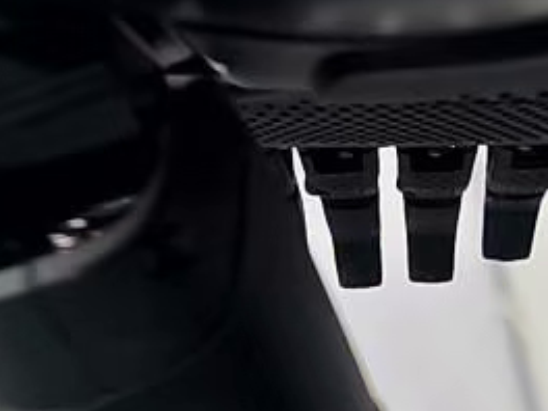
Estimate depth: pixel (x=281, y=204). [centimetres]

about 6.7 cm

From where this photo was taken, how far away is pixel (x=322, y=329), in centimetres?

about 6.8 cm

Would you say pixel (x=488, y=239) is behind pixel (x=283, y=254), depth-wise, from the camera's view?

yep

